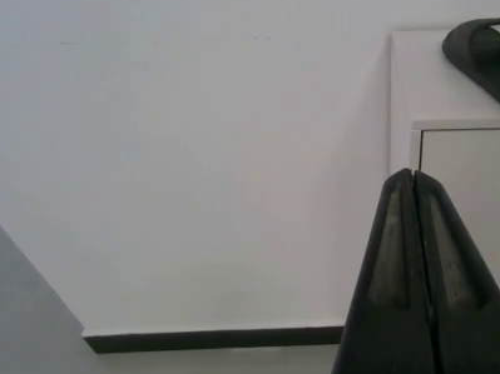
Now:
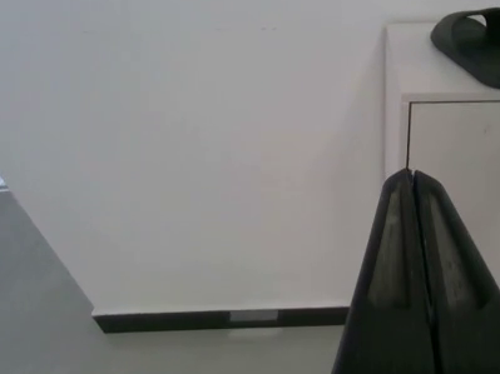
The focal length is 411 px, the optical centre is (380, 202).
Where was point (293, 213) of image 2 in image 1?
[292, 232]
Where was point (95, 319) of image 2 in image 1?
[86, 340]
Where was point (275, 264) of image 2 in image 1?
[273, 283]
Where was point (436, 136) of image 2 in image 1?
[451, 165]
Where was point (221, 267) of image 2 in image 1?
[216, 286]
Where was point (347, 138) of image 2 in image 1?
[350, 155]
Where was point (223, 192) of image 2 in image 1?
[216, 211]
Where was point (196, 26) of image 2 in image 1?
[180, 37]
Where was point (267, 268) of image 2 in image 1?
[265, 287]
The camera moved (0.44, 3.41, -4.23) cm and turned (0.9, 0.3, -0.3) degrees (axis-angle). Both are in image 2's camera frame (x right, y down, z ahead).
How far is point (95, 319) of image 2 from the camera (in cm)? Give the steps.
Same point in image 1: (86, 340)
Lens distortion: small
With the camera's turn undone = (86, 340) rotated by (-0.9, -0.3, 0.3) degrees = (80, 346)
Disparity in y = 346 − 319 = 27 px
Pixels from centre = 346 − 202 = 144 px
Depth = (focal length × move down − pixels from centre × move ahead) ÷ disparity = (411 × 3.41 − 144 × (-4.23)) ÷ 27 = (1401.51 − (-609.12)) ÷ 27 = 2010.63 ÷ 27 = 74.5 cm
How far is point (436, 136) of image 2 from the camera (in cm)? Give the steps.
Same point in image 1: (451, 165)
Lens distortion: small
With the camera's turn undone = (451, 165) rotated by (-0.9, -0.3, 0.3) degrees = (449, 172)
Disparity in y = 172 − 136 = 36 px
Pixels from centre = 172 − 202 = -30 px
Depth = (focal length × move down − pixels from centre × move ahead) ÷ disparity = (411 × 3.41 − (-30) × (-4.23)) ÷ 36 = (1401.51 − 126.9) ÷ 36 = 1274.61 ÷ 36 = 35.4 cm
